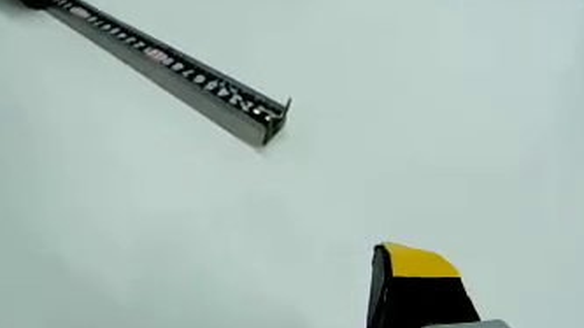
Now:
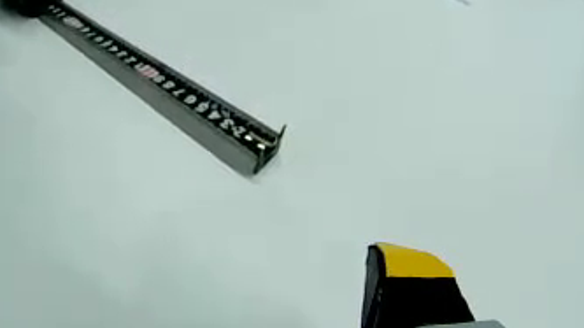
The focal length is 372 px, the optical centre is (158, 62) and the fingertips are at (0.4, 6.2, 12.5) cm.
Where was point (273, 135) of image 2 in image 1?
[279, 108]
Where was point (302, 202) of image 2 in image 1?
[306, 185]
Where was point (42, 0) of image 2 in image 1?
out of view
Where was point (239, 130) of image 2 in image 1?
[247, 105]
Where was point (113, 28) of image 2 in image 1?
[119, 16]
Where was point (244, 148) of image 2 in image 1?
[253, 120]
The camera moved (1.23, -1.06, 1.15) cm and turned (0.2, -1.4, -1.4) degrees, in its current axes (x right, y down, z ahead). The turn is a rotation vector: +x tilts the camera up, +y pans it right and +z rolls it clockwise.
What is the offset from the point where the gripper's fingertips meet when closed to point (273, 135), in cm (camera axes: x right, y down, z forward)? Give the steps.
Match in image 1: (279, 108)
Lens distortion: small
With the camera's turn undone = (279, 108) rotated by (-0.2, 1.4, 1.4) degrees = (288, 113)
Parallax in y = 113 - 135 = -22 px
Pixels from centre = 113 - 62 = 51 px
Depth = (focal length * move down - pixels from centre * move ahead) / parallax = (372 * (-1.06) - 51 * 1.15) / (-22) = (-394.32 - 58.65) / (-22) = -452.97 / (-22) = 20.6 cm
Right of the camera ~ 6.7 cm
Down from the camera ~ 4.3 cm
Offset = (right, down, depth) - fingertips = (6.7, 4.3, 20.6) - (0.4, 6.2, 12.5) = (6.3, -1.9, 8.1) cm
Is that point where the fingertips would close? no
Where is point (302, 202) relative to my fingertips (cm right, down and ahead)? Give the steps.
Match in image 1: (306, 185)
Lens distortion: too large to triangulate
Depth by eye ~ 17.9 cm
Right of the camera ~ 7.7 cm
Down from the camera ~ 7.5 cm
Offset = (right, down, depth) - fingertips = (7.7, 7.5, 17.9) - (0.4, 6.2, 12.5) = (7.3, 1.3, 5.4) cm
Is that point where the fingertips would close? no
